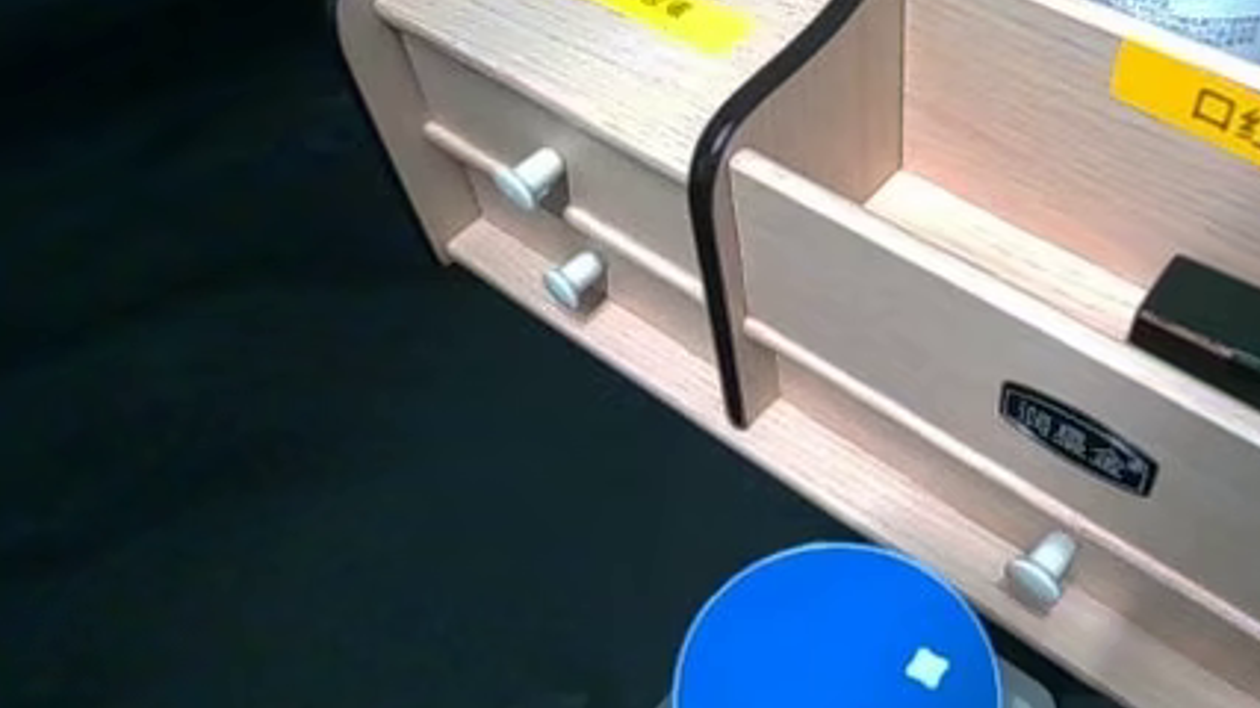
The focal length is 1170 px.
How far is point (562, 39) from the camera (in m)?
0.256
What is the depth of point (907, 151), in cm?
27.0
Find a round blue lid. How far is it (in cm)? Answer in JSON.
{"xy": [833, 677], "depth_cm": 19.1}
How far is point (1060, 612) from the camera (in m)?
0.246
